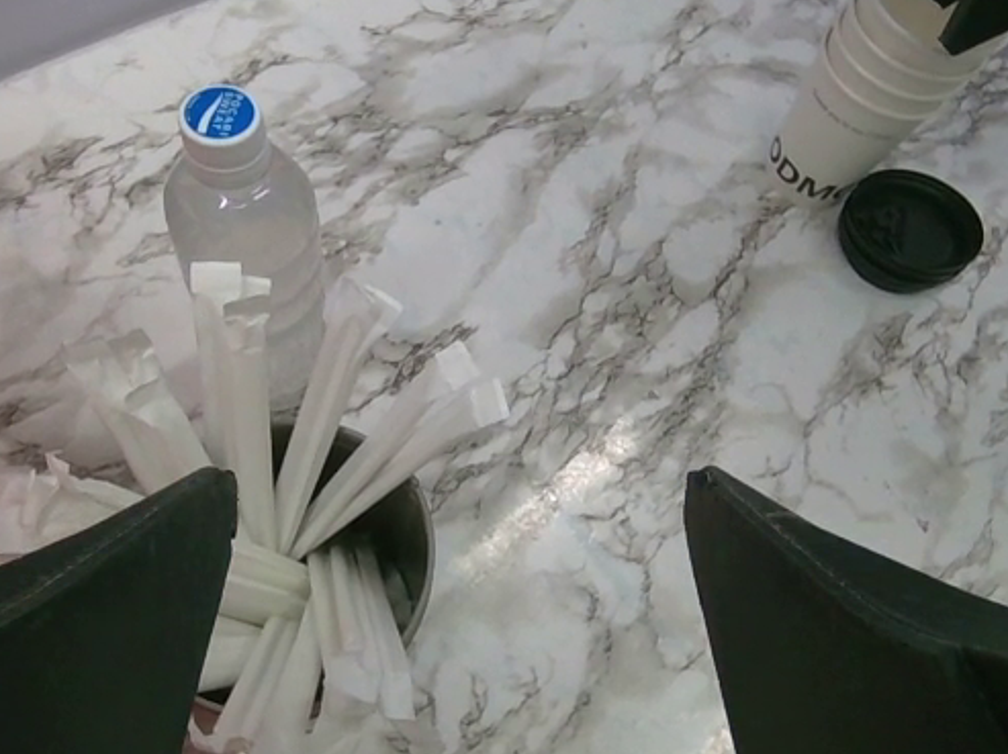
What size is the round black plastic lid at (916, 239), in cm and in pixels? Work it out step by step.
True size ≈ 9.1 cm
Edges: (860, 183), (954, 277)
Size in pixels = √((954 − 860)² + (277 − 183)²) = 133 px
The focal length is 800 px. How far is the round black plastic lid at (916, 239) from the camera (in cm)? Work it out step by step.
Depth = focal length × true size / size in pixels = 800 × 9.1 / 133 = 54.7 cm
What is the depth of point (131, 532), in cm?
10.9
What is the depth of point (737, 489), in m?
0.125
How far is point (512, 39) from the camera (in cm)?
61.5
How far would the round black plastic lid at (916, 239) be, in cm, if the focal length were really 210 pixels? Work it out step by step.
Depth = focal length × true size / size in pixels = 210 × 9.1 / 133 = 14.4 cm
